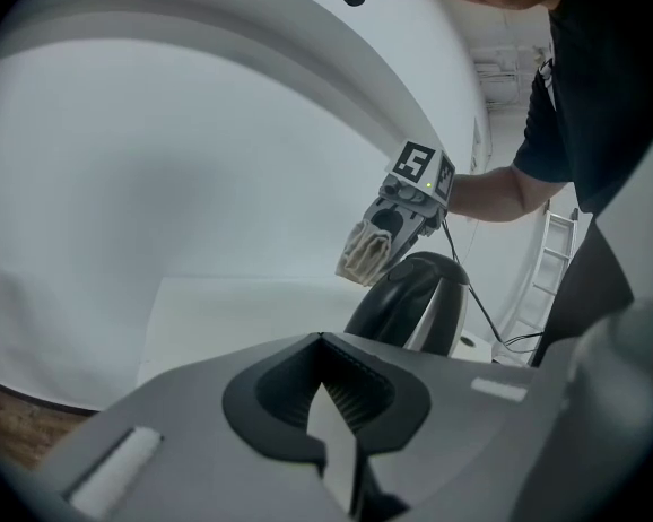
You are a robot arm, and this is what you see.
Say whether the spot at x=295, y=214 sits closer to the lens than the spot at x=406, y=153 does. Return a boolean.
false

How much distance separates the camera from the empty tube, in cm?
I can't find the empty tube in this picture.

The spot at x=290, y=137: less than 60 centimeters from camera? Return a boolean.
true

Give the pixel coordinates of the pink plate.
I can't see the pink plate here.

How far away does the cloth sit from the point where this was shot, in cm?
21.9 centimeters

